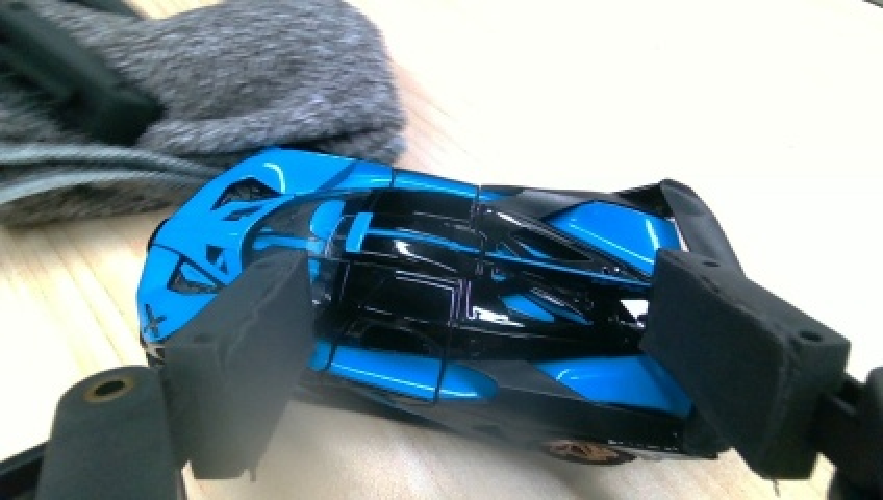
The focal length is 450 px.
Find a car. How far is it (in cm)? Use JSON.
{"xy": [480, 282], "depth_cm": 10.0}
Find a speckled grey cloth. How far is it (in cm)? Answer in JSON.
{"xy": [265, 73], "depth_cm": 13.5}
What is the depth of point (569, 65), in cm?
20.2
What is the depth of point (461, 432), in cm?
10.6
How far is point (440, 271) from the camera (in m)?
0.101
